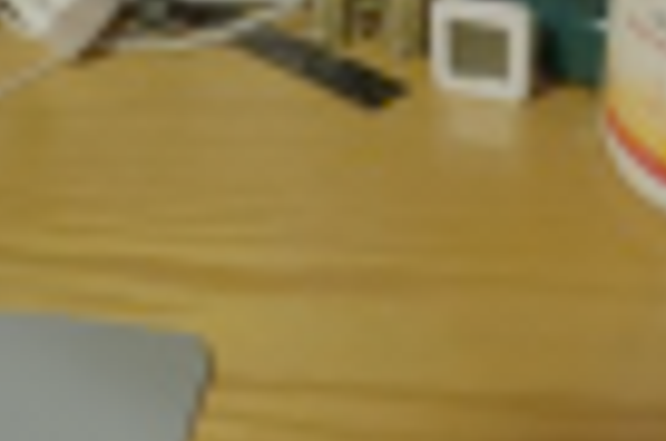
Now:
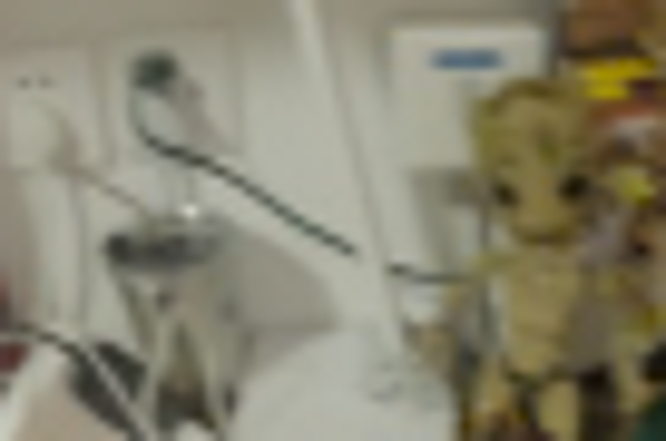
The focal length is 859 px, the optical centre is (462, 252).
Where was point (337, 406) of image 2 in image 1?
out of view
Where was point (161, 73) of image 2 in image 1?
out of view
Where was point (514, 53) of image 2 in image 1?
out of view
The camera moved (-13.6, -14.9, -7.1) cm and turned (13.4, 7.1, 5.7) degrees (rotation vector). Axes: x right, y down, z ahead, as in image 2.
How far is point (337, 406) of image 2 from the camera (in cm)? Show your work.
Same point in image 1: out of view, so can't triangulate
Depth: about 54.0 cm
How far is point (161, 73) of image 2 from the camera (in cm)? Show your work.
Same point in image 1: out of view, so can't triangulate
Depth: about 51.4 cm
